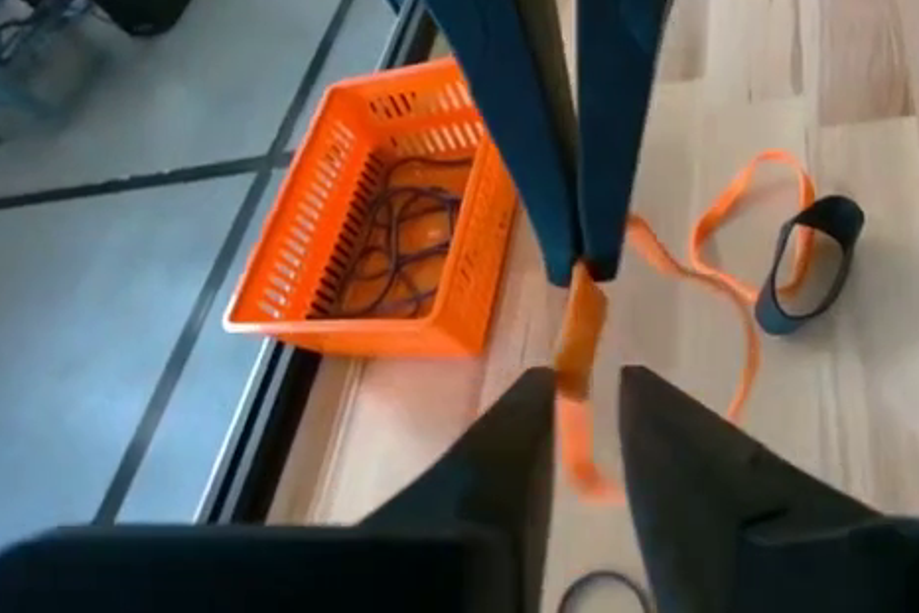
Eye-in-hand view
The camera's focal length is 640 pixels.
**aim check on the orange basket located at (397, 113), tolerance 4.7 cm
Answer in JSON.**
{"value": false}

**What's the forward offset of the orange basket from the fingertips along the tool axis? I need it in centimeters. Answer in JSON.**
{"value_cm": 26.2}

